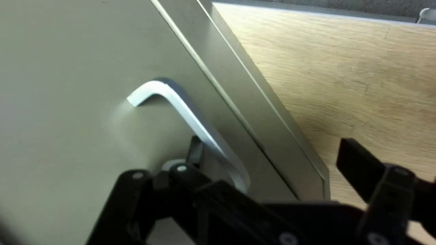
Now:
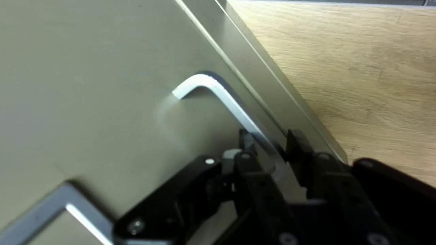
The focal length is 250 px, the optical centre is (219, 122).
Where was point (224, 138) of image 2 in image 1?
[183, 152]
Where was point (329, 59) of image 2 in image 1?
[314, 71]
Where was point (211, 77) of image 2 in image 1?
[167, 84]
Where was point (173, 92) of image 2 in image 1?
[127, 98]
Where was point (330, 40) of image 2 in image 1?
[316, 51]
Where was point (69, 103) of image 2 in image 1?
out of view
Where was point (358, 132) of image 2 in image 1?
hidden
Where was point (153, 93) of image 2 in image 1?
[99, 99]
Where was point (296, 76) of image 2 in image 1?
[280, 86]
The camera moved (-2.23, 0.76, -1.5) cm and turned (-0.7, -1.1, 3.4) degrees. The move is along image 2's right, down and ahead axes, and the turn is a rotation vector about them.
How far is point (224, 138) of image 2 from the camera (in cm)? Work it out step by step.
In image 1: (183, 152)
Lens distortion: small
Without the rotation = (183, 152) rotated by (0.7, 1.1, -3.4) degrees = (190, 151)
Parallax in x = 190 - 224 = -34 px
Pixels from centre = 190 - 219 = -29 px
Depth = (focal length · move right - pixels from centre · move ahead) / parallax = (250 · (-2.23) - (-29) · (-1.5)) / (-34) = (-557.5 - 43.5) / (-34) = -601 / (-34) = 17.7 cm
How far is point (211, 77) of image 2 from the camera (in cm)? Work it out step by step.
In image 1: (167, 84)
Lens distortion: small
Without the rotation = (167, 84) rotated by (0.7, 1.1, -3.4) degrees = (170, 84)
Parallax in x = 170 - 211 = -41 px
Pixels from centre = 170 - 219 = -49 px
Depth = (focal length · move right - pixels from centre · move ahead) / parallax = (250 · (-2.23) - (-49) · (-1.5)) / (-41) = (-557.5 - 73.5) / (-41) = -631 / (-41) = 15.4 cm
